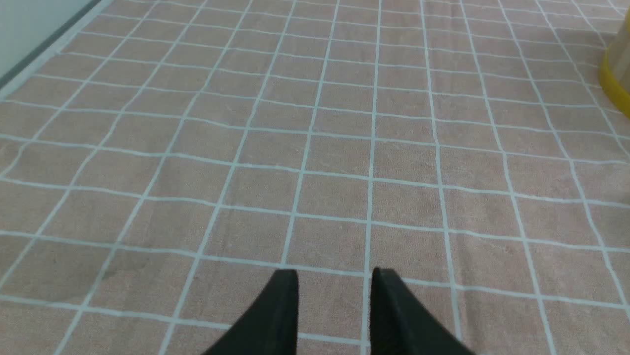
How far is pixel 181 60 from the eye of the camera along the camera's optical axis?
421 millimetres

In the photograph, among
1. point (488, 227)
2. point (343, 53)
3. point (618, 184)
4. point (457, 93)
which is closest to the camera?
point (488, 227)

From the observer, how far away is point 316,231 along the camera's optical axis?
0.920ft

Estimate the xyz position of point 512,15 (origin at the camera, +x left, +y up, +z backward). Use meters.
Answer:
(-0.229, 0.188, -0.523)

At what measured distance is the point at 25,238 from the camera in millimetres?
269

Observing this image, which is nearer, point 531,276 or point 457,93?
point 531,276

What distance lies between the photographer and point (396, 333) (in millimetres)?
84

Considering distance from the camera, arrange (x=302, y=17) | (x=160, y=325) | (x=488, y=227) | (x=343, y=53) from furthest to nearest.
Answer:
(x=302, y=17) → (x=343, y=53) → (x=488, y=227) → (x=160, y=325)

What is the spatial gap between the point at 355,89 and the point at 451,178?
0.418 ft

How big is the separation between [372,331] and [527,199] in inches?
9.39

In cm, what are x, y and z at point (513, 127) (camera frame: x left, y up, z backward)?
(-16.1, 4.0, -36.5)

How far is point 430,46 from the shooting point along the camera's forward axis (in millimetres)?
461

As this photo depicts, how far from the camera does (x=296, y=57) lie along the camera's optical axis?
434 millimetres

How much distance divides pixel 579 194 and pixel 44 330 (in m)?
0.338

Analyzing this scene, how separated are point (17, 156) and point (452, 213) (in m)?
0.305

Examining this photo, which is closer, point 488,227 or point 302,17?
point 488,227

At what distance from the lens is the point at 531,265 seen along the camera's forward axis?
0.880 ft

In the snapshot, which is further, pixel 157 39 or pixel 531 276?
pixel 157 39

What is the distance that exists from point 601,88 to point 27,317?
0.476 metres

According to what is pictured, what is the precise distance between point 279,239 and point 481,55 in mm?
303

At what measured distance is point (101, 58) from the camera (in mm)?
418

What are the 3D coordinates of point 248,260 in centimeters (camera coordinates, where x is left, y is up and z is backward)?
(3.9, -4.9, -26.2)

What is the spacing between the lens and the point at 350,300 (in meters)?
0.246
